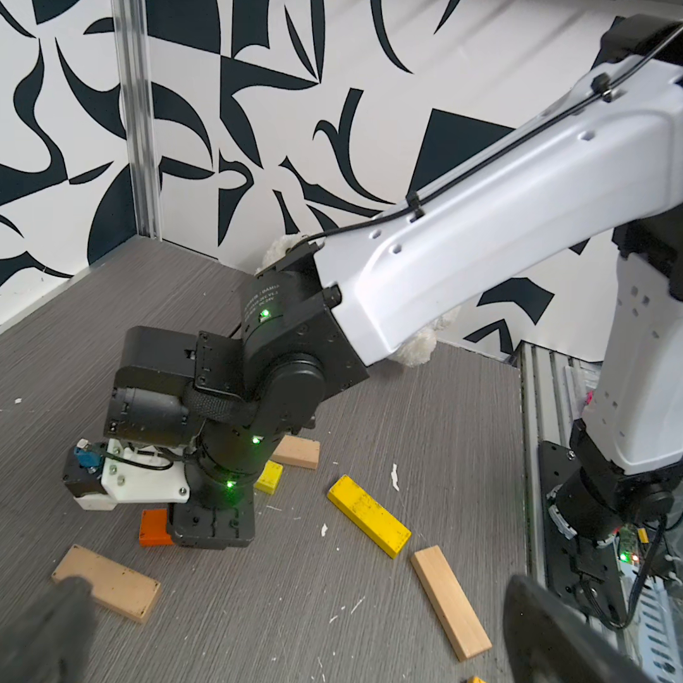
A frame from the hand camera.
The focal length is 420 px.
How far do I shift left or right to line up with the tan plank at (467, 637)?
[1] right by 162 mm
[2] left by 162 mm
[1] right by 162 mm
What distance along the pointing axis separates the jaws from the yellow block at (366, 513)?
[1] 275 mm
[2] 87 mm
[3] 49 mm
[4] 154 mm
[1] 275 mm
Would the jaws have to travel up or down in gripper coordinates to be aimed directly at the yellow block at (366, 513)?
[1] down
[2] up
[1] down
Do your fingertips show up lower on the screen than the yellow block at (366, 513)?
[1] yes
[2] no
[1] yes
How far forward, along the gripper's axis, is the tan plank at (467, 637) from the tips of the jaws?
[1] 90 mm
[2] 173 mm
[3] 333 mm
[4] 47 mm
[2] 173 mm
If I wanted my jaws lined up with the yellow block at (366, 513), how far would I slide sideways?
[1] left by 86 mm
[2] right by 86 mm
[2] right by 86 mm
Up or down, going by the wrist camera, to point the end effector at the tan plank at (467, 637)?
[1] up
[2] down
[2] down
